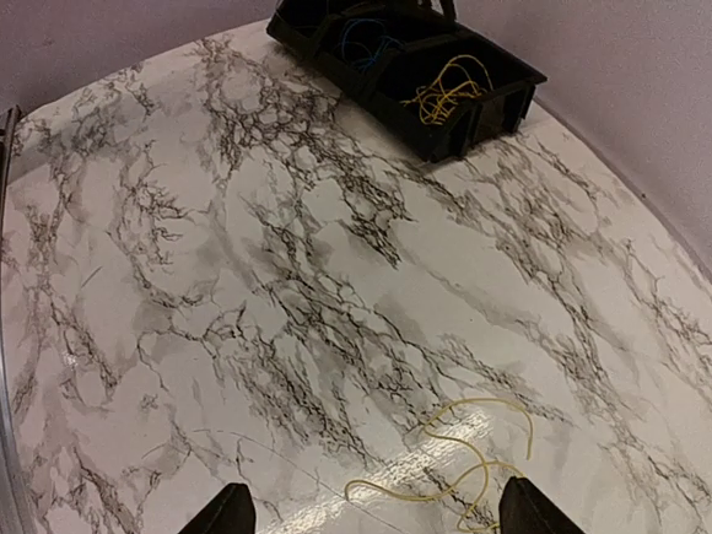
Teleop check: in the wrist view, should I jog up or down to line up with the black divided tray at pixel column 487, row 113, and how far?
Options: up by 7.7 cm | down by 7.7 cm
Answer: up by 7.7 cm
How much does the wrist need to advance for the fingertips to be even with the black divided tray?
Options: 39.2 cm | 8.7 cm | 18.5 cm
Answer: 39.2 cm
Which way, and how far, should the hand shift sideways to be centered on the black divided tray?
Options: left by 12.1 cm | right by 12.1 cm
Answer: right by 12.1 cm
